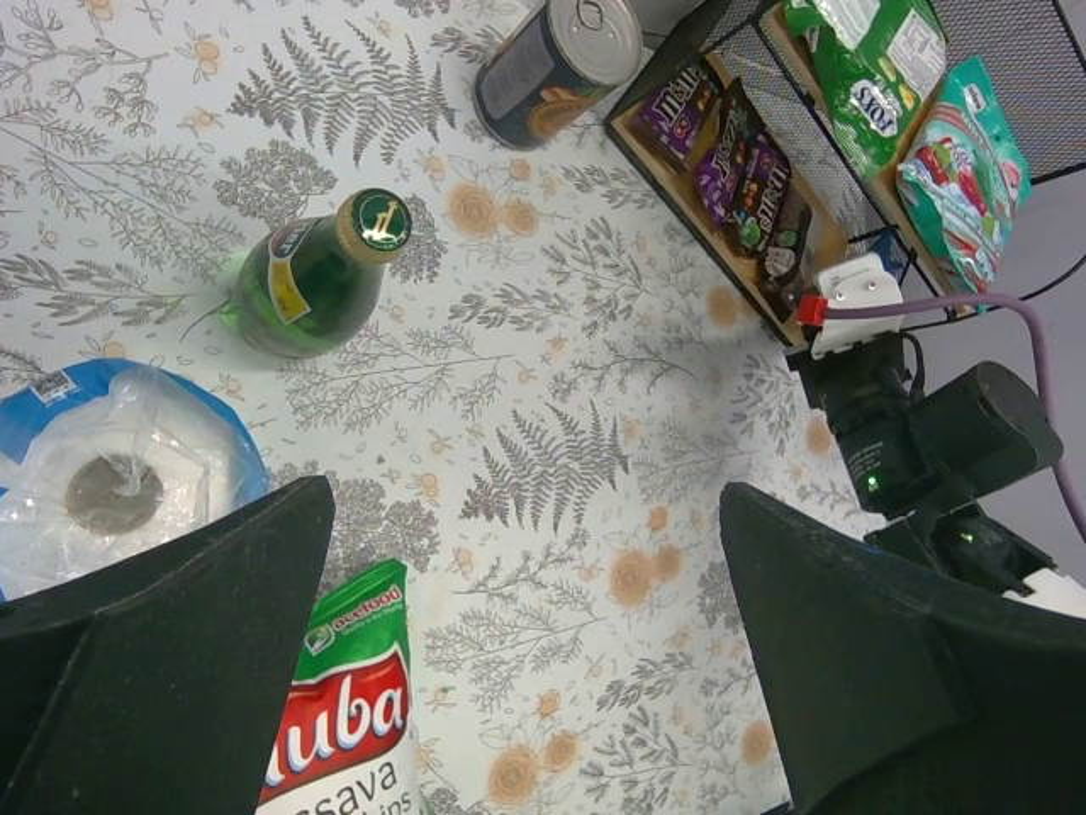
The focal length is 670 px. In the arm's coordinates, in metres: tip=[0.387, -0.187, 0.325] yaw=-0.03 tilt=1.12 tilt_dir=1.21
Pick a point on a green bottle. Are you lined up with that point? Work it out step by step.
Green bottle: at (307, 289)
Where the gripper would land, going straight down: (250, 501)
Gap right in the image ≈ -0.006 m (measured in the arm's xy plane; from this camera angle, the point appears right of the landing spot)
Gap up in the image ≈ 0.094 m
Image right, in the arm's axes = (cos(yaw), sin(yaw)) = (cos(-0.03), sin(-0.03)) = (1.000, -0.030)
Image up, in the arm's axes = (-sin(yaw), cos(yaw)) = (0.030, 1.000)
Move = gap right × image right + gap up × image up = -0.006 × (1.000, -0.030) + 0.094 × (0.030, 1.000) = (-0.003, 0.094) m
Goal = tip + move = (0.387, -0.187) + (-0.003, 0.094) = (0.384, -0.093) m
Length of the move = √((-0.003)² + 0.094²) = 0.094 m
Lined up (within 0.02 m)? 0.094 ≥ 0.02, so no
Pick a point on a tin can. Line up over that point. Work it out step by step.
Tin can: at (574, 50)
Where the gripper would land, going straight down: (250, 501)
Gap right in the image ≈ 0.148 m
Gap up in the image ≈ 0.280 m
Image right, in the arm's axes = (cos(yaw), sin(yaw)) = (cos(-0.03), sin(-0.03)) = (1.000, -0.030)
Image up, in the arm's axes = (-sin(yaw), cos(yaw)) = (0.030, 1.000)
Move = gap right × image right + gap up × image up = 0.148 × (1.000, -0.030) + 0.280 × (0.030, 1.000) = (0.156, 0.276) m
Goal = tip + move = (0.387, -0.187) + (0.156, 0.276) = (0.543, 0.089) m
Length of the move = √(0.156² + 0.276²) = 0.317 m
Lined up already (within 0.02 m)? 0.317 ≥ 0.02, so no
